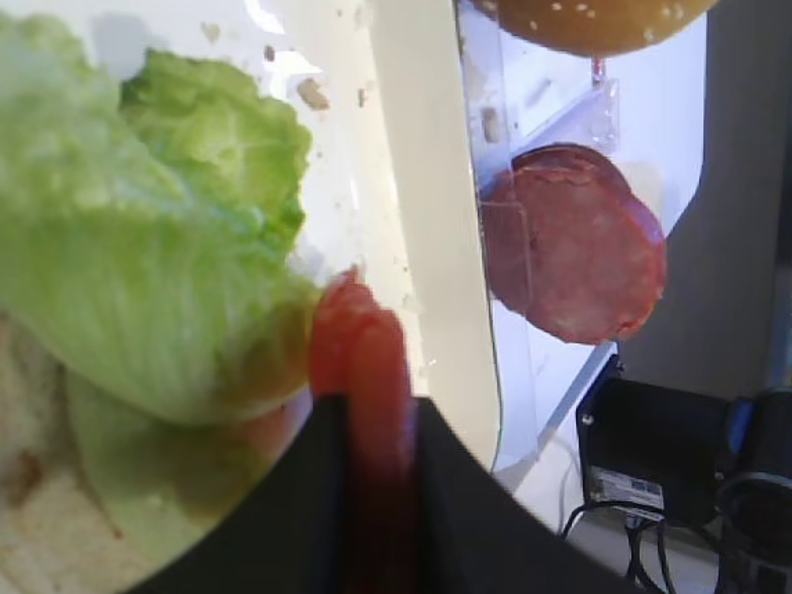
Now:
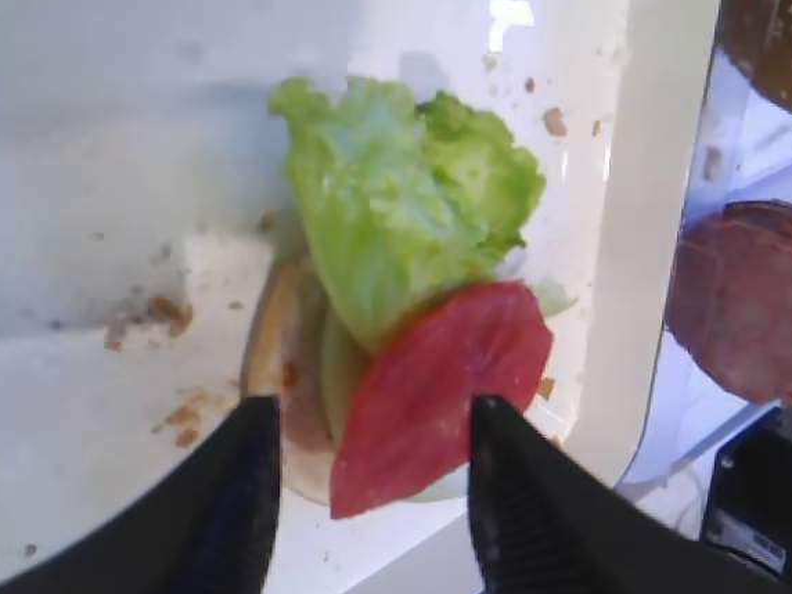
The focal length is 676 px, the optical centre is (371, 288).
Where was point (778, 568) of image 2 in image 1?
[660, 504]
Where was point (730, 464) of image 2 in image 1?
[590, 420]
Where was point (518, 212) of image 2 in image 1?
[291, 184]
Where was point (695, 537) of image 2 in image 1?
[580, 503]
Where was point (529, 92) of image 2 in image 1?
[271, 61]
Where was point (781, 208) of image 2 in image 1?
[564, 147]
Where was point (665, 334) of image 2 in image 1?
[493, 302]
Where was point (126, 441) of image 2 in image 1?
out of view
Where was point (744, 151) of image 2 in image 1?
[517, 109]
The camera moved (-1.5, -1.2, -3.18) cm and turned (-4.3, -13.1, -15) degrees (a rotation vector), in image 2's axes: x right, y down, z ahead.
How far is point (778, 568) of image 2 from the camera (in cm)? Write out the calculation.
Same point in image 1: (660, 504)
Lens distortion: small
With the camera's turn undone = (660, 504) rotated by (4.3, 13.1, 15) degrees = (783, 567)
Shift in x = 783 - 778 = 5 px, too small to triangulate
Estimated depth: about 47.4 cm
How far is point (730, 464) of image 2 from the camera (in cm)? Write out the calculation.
Same point in image 1: (590, 420)
Lens distortion: small
With the camera's turn undone = (590, 420) rotated by (4.3, 13.1, 15) degrees = (730, 457)
Shift in y = 457 - 464 = -7 px, too small to triangulate
Estimated depth: about 48.3 cm
